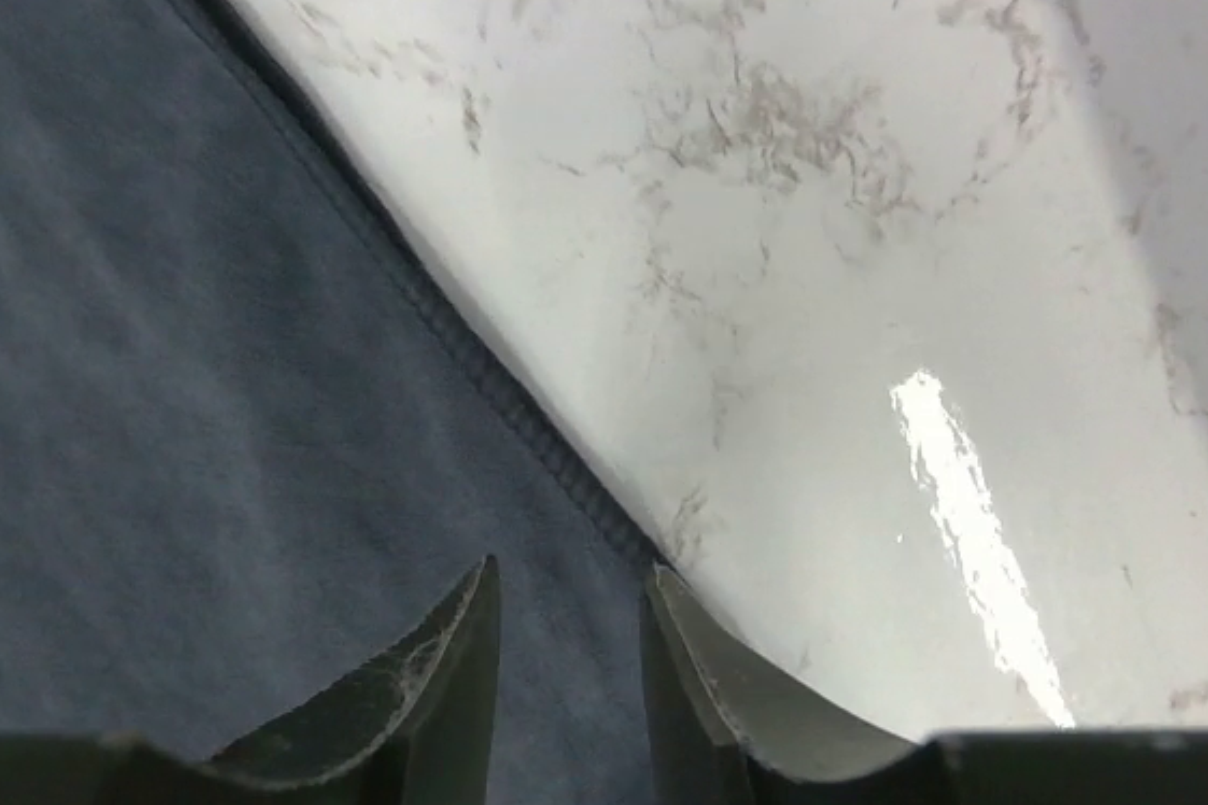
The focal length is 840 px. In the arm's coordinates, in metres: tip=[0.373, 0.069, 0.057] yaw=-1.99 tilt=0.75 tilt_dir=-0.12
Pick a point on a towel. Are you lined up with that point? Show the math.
Towel: pixel (151, 382)
Where the gripper would land if lowered straight down: (619, 531)
Gap right in the picture ~ -0.125 m
Gap up in the picture ~ 0.033 m
Picture right, in the arm's axes = (cos(yaw), sin(yaw)) = (cos(-1.99), sin(-1.99)) = (-0.407, -0.913)
Picture up, in the arm's axes = (-sin(yaw), cos(yaw)) = (0.913, -0.407)
Move = gap right * picture right + gap up * picture up = -0.125 * (-0.407, -0.913) + 0.033 * (0.913, -0.407) = (0.081, 0.101) m
Target = tip + move = (0.373, 0.069) + (0.081, 0.101) = (0.454, 0.170) m
Length of the move = sqrt(0.081**2 + 0.101**2) = 0.129 m
Lined up (within 0.02 m)? 0.129 >= 0.02, so no
